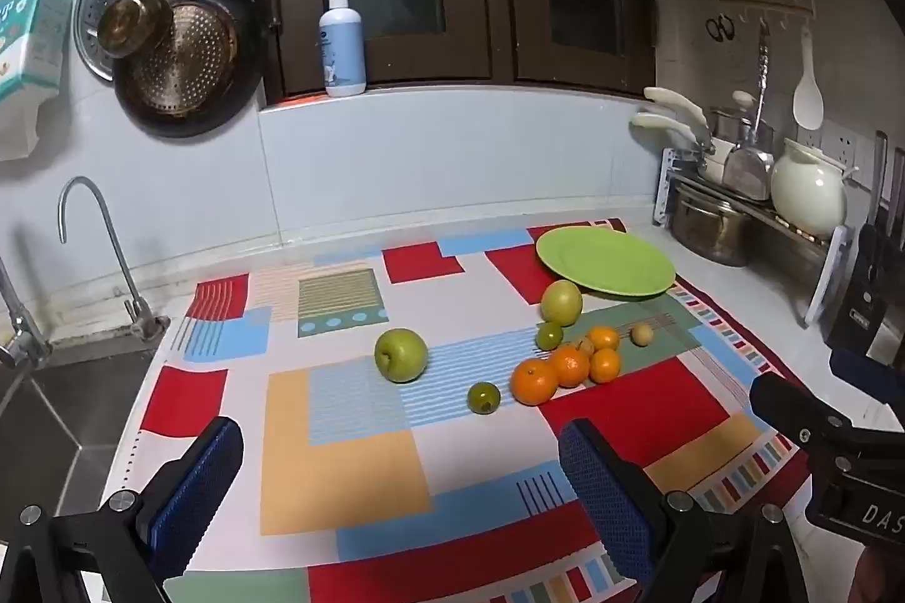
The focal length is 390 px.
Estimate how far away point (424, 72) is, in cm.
52.3
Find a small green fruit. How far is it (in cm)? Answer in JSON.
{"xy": [483, 395], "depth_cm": 30.9}
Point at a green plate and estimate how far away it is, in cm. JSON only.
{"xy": [604, 260], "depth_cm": 52.7}
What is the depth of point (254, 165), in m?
0.490
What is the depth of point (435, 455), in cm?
28.6
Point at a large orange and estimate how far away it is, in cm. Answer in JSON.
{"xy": [535, 378], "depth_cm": 30.4}
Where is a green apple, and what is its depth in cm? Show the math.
Pixel: (399, 350)
Opposite edges: (401, 328), (401, 382)
Apparent span = 382 − 328 = 54 px
Actual span ≈ 4.9 cm
Depth = focal length × actual span ÷ apparent span = 390 × 4.9 ÷ 54 = 35.4 cm
